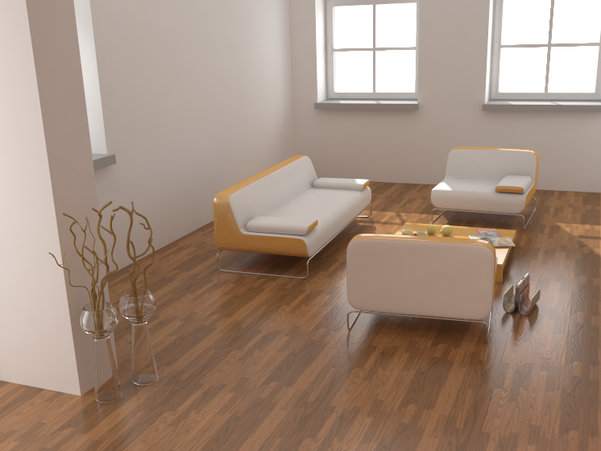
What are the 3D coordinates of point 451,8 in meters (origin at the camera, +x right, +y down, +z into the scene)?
(1.75, -2.51, 8.40)

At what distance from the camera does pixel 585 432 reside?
3.46 m

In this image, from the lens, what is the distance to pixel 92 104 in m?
5.79

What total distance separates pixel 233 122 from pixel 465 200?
2.66 m

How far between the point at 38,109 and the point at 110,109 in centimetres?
236

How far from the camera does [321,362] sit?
428 centimetres

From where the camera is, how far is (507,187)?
269 inches

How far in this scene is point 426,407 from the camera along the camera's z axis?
3729 mm

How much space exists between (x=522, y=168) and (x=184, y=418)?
192 inches

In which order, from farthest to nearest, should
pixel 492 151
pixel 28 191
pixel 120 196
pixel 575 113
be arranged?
pixel 575 113 → pixel 492 151 → pixel 120 196 → pixel 28 191

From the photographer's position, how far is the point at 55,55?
11.9ft

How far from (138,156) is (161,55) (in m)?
0.97

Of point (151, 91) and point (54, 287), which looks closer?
point (54, 287)

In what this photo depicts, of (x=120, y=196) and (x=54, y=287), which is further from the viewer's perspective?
(x=120, y=196)

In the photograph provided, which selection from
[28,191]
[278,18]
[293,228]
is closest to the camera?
[28,191]

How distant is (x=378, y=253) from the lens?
447cm

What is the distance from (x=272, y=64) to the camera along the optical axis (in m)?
8.76

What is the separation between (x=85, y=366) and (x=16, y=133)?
1.33m

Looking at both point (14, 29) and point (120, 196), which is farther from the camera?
point (120, 196)

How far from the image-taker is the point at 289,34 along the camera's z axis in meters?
9.18

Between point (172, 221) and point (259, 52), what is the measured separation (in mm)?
2614

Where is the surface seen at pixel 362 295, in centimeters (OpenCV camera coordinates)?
(40, 45, 458)

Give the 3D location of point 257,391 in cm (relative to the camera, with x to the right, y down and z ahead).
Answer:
(-24, 93, 396)
